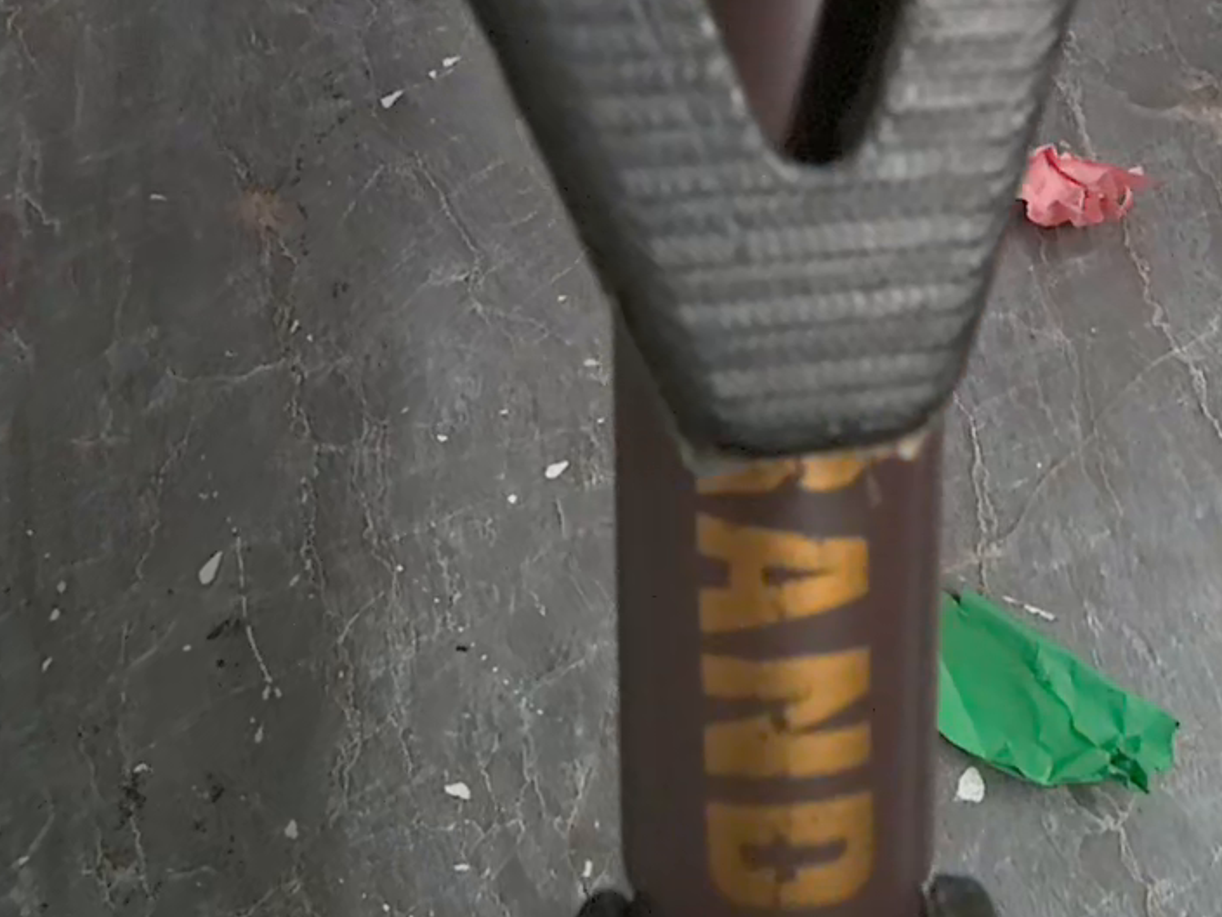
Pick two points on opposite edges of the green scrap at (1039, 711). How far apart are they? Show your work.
True size ≈ 3.1 cm
Opposite edges: (1003, 768), (1075, 655)
Size in the image = sqrt((1075 - 1003)^2 + (768 - 655)^2) = 134 px
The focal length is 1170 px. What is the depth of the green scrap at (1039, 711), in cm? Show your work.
Depth = focal length * true size / size in the image = 1170 * 3.1 / 134 = 27.1 cm
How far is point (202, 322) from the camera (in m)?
0.381
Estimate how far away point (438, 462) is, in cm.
34.9
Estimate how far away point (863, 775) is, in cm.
7.9
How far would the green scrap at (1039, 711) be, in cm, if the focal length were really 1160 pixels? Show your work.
Depth = focal length * true size / size in the image = 1160 * 3.1 / 134 = 26.8 cm
